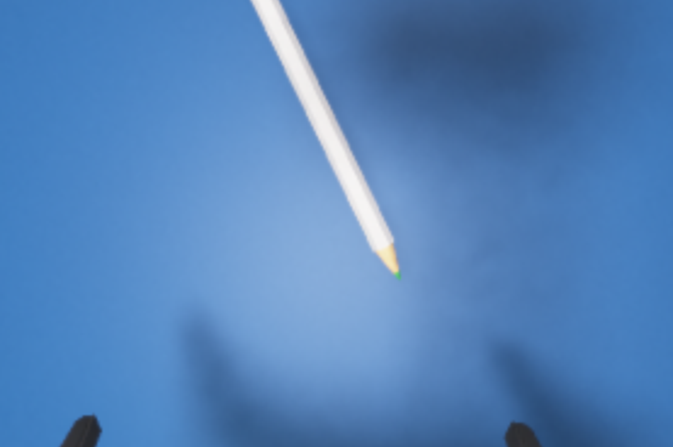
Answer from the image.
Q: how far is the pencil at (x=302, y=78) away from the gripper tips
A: 0.098m.
